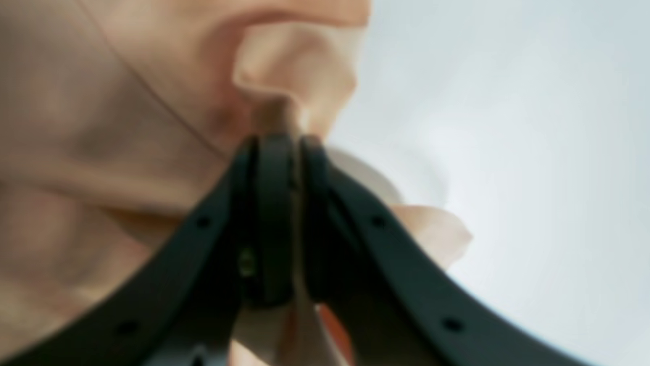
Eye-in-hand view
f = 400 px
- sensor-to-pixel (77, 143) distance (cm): 13.0
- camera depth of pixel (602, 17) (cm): 22.1
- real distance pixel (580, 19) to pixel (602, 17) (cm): 1.4
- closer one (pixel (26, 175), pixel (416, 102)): pixel (26, 175)
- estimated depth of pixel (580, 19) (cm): 21.7
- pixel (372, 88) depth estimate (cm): 19.1
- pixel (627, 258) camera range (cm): 27.4
